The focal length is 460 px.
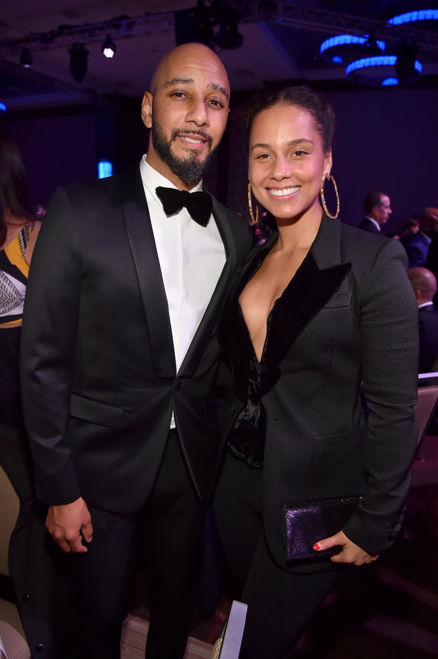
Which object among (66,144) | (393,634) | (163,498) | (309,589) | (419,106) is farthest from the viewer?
(66,144)

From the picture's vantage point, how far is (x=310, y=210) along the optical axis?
59.0 inches

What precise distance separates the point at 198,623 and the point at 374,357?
1616 mm

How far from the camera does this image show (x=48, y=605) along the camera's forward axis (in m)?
1.45

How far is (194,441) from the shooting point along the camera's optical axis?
1526 millimetres

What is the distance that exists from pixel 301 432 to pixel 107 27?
28.3ft

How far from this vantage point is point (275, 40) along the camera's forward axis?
8117 millimetres

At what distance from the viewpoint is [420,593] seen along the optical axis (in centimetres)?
231

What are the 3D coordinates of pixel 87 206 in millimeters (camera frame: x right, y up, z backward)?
(-386, 360, -1356)

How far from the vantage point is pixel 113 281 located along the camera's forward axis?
1.35 m

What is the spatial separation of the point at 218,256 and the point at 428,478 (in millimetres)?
2753

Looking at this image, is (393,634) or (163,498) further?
(393,634)

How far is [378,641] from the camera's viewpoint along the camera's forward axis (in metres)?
2.03

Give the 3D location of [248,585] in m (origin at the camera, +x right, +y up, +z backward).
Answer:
(0.09, -0.78, -1.41)

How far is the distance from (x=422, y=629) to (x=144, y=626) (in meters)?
1.26

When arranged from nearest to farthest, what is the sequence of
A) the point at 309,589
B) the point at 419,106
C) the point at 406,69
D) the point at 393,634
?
1. the point at 309,589
2. the point at 393,634
3. the point at 406,69
4. the point at 419,106

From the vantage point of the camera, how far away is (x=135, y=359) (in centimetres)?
141

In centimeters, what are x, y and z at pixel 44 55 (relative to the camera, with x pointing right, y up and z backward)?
(-364, 571, -967)

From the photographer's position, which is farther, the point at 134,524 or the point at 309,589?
the point at 134,524

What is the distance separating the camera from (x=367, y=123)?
31.7 ft

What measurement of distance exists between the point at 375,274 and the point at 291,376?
0.36m

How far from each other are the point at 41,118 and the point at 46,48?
5.46 meters

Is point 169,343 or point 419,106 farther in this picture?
point 419,106
